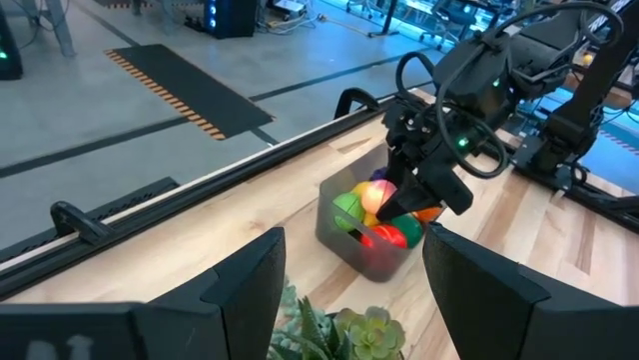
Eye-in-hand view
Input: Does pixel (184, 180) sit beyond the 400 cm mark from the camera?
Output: no
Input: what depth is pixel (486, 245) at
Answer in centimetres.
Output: approx. 51.3 cm
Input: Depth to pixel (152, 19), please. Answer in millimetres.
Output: approx. 3393 mm
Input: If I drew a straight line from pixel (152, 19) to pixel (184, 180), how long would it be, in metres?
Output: approx. 2.652 m
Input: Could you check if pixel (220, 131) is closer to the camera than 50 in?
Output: no
